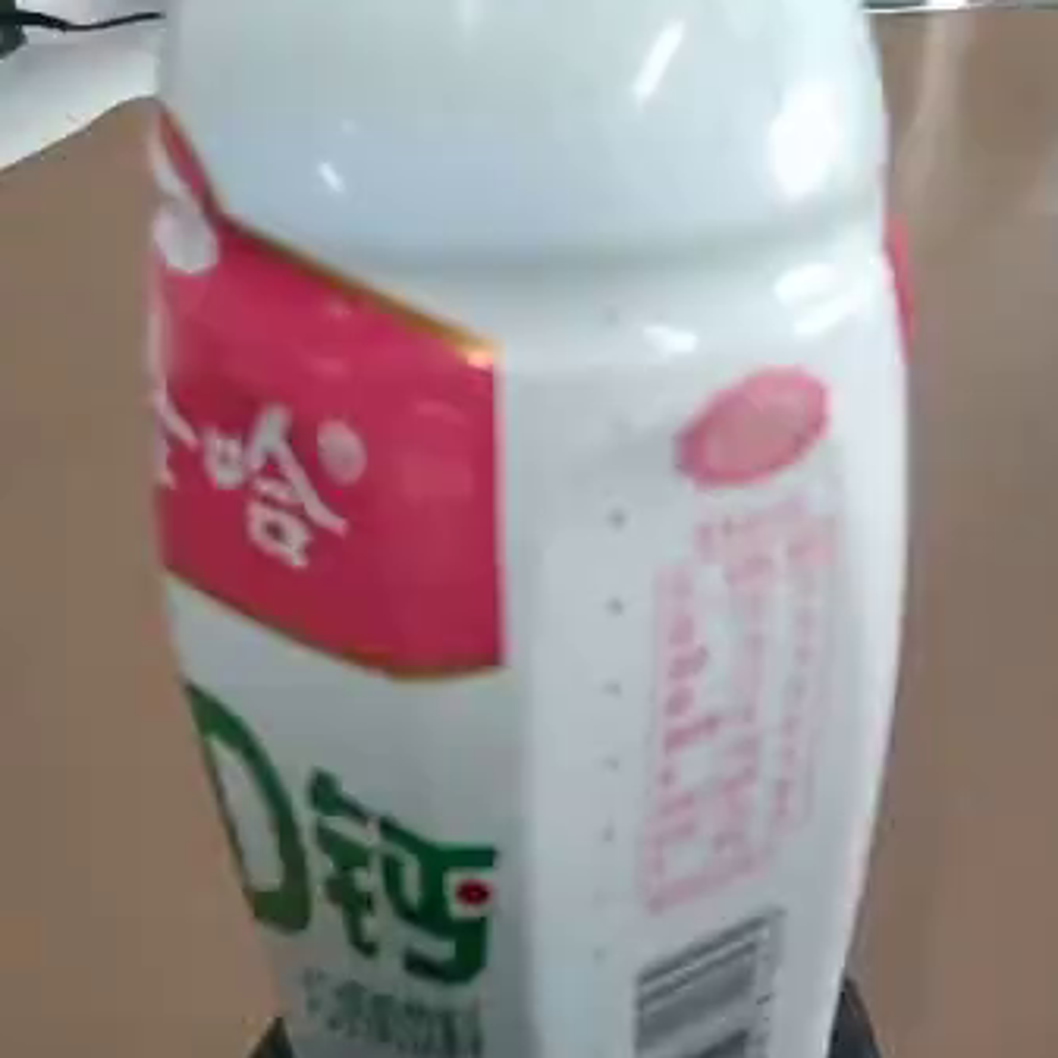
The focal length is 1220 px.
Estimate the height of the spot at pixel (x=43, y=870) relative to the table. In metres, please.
Approx. 0.00 metres
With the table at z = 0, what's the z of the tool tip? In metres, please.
Approx. 0.05 metres
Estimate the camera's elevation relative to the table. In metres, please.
Approx. 0.18 metres
